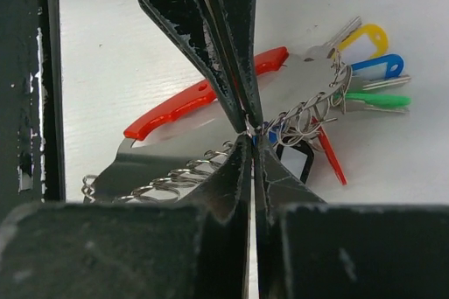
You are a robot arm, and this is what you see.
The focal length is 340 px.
Query: camera to the key at (317, 52) distance pls
In cm, please.
Result: Approximately 21.8 cm
Query: Is the key at (317, 52) left or right of the gripper, and by how much? In cm, please.
Result: 4.0 cm right
